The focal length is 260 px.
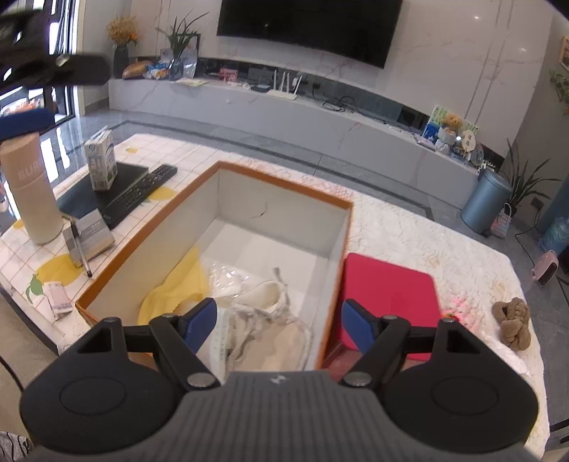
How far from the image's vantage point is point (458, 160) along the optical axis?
1.524 meters

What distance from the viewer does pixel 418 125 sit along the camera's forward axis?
5.432ft

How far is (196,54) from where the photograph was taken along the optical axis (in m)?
1.679

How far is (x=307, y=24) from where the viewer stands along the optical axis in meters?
1.322

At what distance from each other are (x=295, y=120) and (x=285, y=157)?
0.287 metres

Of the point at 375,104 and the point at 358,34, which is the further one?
the point at 375,104

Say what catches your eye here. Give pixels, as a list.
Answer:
- orange-rimmed box [341,227]
- brown knotted soft toy [514,321]

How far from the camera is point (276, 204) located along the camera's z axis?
41.1 cm

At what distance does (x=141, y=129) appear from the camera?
5.473 feet

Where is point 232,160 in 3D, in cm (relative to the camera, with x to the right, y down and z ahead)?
(-12.3, -20.0, 64.3)

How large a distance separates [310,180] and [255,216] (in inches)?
9.88

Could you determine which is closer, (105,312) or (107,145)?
(105,312)

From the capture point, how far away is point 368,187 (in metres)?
1.556

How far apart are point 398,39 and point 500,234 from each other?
1568mm

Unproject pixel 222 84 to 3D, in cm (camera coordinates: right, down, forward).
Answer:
(-43.4, -114.3, 169.4)

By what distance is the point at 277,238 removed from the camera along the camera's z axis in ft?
1.478

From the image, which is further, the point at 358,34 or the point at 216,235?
the point at 358,34

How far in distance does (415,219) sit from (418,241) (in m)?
0.088
